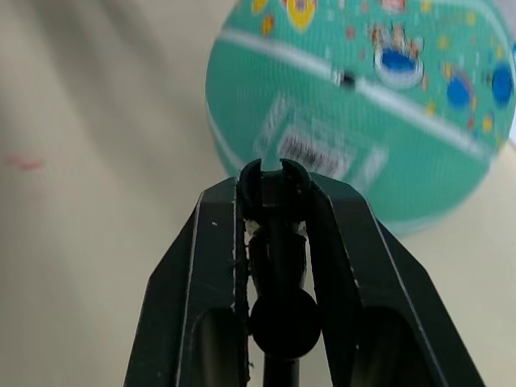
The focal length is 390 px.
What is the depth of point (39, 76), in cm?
29.1
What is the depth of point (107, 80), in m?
0.308
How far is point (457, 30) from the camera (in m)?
0.183
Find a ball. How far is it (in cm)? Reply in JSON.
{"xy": [362, 60], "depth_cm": 17.7}
